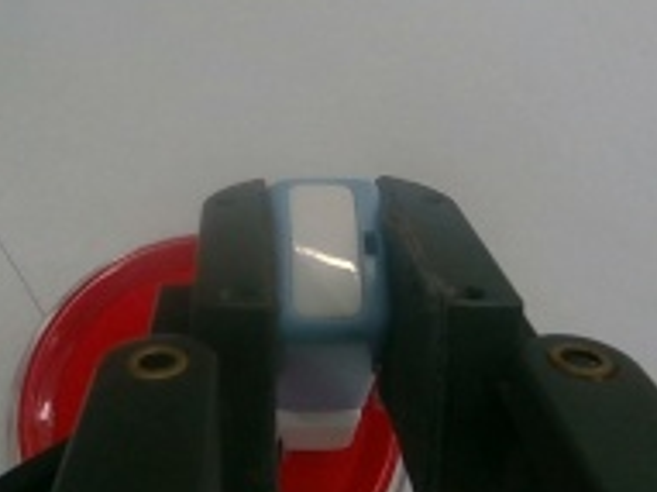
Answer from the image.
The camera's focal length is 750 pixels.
Going by depth from the camera, is the blue-white block at column 321, row 259 the nearer one relative to the surface at column 445, row 77? (yes/no)
Yes.

Tell me the distance from the viewpoint to the surface at column 225, row 314. Tell me briefly.
Somewhere near 0.075 m.

From where this photo was taken, how far away is the red dish at column 67, row 366? Tell me briefly.
Somewhere near 0.149 m.

So how far away from us is the surface at column 620, row 366 in this picture? Tell me briefly.
Roughly 0.073 m.

